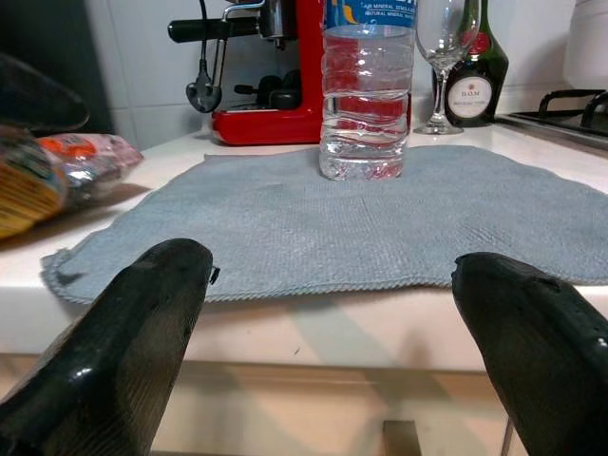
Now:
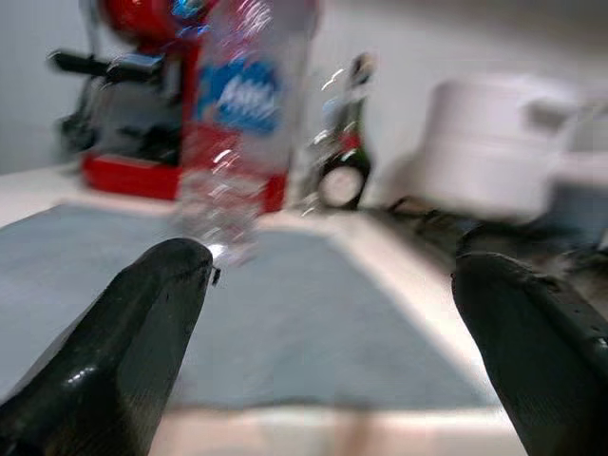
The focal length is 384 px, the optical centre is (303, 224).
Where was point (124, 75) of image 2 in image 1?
[234, 27]
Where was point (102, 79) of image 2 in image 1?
[213, 41]
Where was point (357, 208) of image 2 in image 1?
[493, 119]
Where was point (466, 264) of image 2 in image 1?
on the gripper
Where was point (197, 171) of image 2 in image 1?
[336, 88]
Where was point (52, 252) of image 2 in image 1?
[220, 190]
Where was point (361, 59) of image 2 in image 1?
out of view
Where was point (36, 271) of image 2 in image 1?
[214, 205]
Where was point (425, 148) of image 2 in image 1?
[577, 26]
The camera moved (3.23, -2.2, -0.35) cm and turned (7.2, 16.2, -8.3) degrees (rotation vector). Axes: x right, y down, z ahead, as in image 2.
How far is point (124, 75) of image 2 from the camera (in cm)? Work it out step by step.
Same point in image 1: (234, 27)
Lens distortion: small
Corrected for the turn = (234, 27) rotated by (-7.2, -16.2, 8.3) degrees = (149, 55)
Disparity in x = 149 − 124 = 25 px
Pixels from centre = 149 − 303 = -154 px
Depth = (focal length × move right − pixels from centre × move ahead) ÷ disparity = (384 × 3.23 − (-154) × (-0.35)) ÷ 25 = (1240.32 − 53.9) ÷ 25 = 1186.42 ÷ 25 = 47.5 cm
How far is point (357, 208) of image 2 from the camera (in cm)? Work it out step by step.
Same point in image 1: (493, 119)
Lens distortion: small
Corrected for the turn = (493, 119) rotated by (-7.2, -16.2, 8.3) degrees = (377, 194)
Disparity in x = 377 − 357 = 20 px
Pixels from centre = 377 − 303 = 74 px
Depth = (focal length × move right − pixels from centre × move ahead) ÷ disparity = (384 × 3.23 − 74 × (-0.35)) ÷ 20 = (1240.32 − (-25.9)) ÷ 20 = 1266.22 ÷ 20 = 63.3 cm
